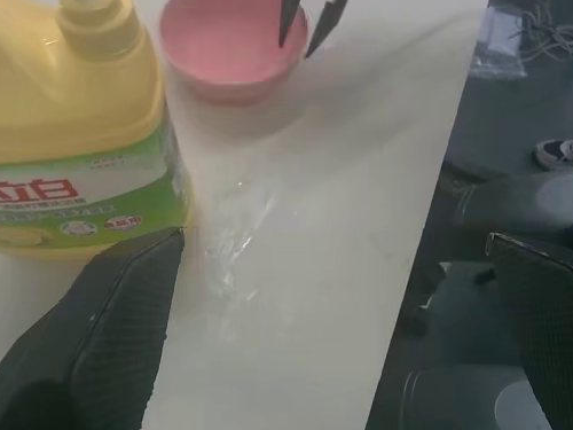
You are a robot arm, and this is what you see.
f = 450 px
What's the depth to the point at (156, 193)? Reply in plain English.
Answer: From the lens, the point at (156, 193) is about 27.0cm away.
What's the depth to the point at (52, 231)? Reply in plain English.
Answer: From the lens, the point at (52, 231) is about 27.7cm away.
What's the depth to the point at (563, 198)? Reply in plain English.
Answer: From the lens, the point at (563, 198) is about 44.3cm away.
What's the depth to the point at (318, 110)? Reply in plain English.
Answer: From the lens, the point at (318, 110) is about 41.9cm away.
What's the depth to the point at (426, 384)? Reply in plain English.
Answer: From the lens, the point at (426, 384) is about 45.5cm away.
What's the depth to the point at (480, 213)? Reply in plain English.
Answer: From the lens, the point at (480, 213) is about 52.8cm away.
